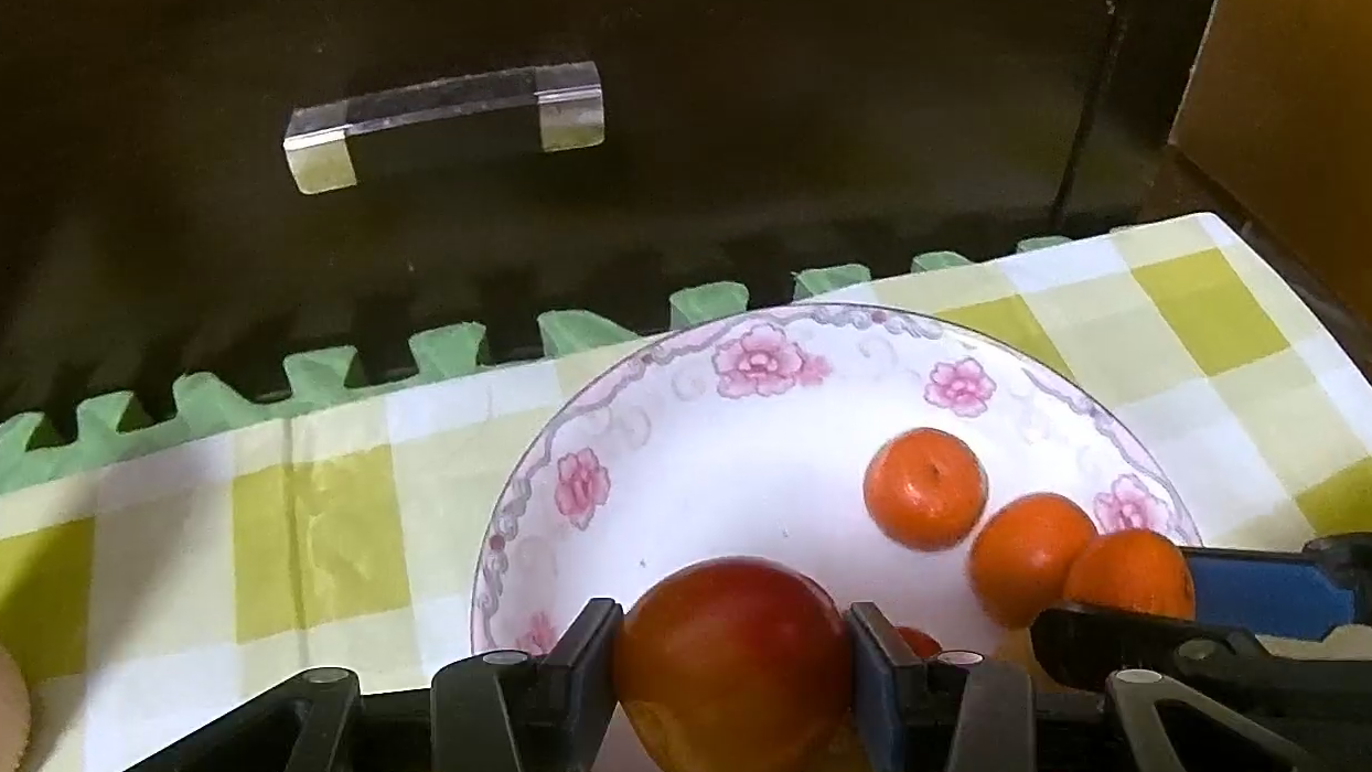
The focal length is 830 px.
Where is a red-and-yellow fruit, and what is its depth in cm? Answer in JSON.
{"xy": [733, 674], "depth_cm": 12.5}
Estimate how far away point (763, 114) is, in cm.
25.0
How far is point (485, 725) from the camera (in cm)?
8.7
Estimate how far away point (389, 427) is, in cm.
24.5
